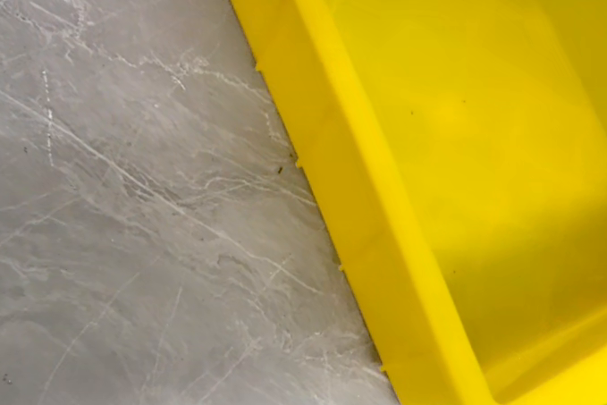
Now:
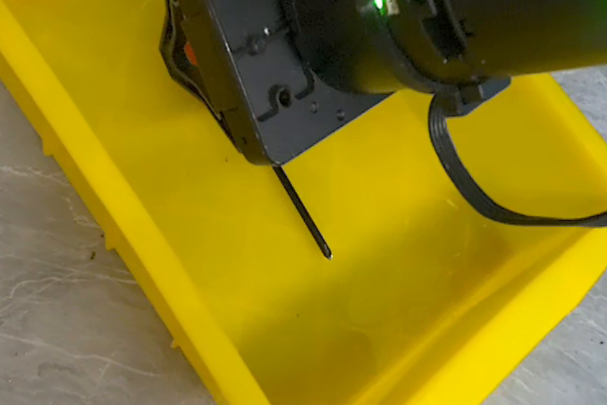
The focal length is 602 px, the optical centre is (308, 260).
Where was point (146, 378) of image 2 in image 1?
[309, 292]
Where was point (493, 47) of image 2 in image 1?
moved
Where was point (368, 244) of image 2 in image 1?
[535, 224]
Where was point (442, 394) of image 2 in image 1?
out of view
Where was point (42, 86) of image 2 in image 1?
out of view
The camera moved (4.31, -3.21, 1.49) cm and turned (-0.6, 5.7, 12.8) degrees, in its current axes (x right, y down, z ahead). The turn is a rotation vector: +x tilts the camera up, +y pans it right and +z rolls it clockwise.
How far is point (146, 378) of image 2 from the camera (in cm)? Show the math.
Same point in image 1: (309, 292)
Lens distortion: small, but non-square pixels can throw off triangulation
Depth ≈ 24.5 cm
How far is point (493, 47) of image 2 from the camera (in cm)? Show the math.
Same point in image 1: it moved, so can't triangulate
Depth ≈ 13.6 cm
